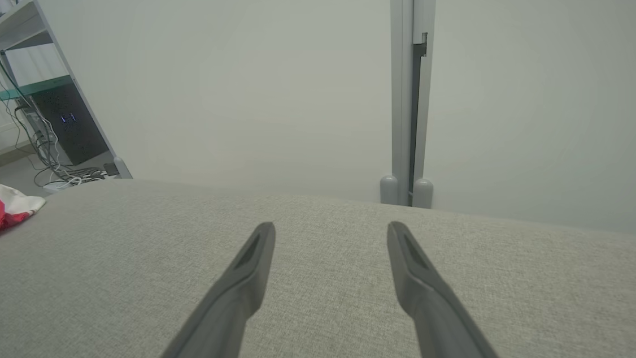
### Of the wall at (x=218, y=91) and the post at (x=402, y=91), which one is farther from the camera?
wall

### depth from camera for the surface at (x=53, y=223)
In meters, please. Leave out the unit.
0.36

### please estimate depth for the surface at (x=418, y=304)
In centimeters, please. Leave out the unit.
7

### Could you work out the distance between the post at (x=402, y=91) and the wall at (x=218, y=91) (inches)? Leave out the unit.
18

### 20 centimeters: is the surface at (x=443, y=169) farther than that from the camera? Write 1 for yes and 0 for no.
1

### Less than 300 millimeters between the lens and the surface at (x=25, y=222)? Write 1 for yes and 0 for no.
0

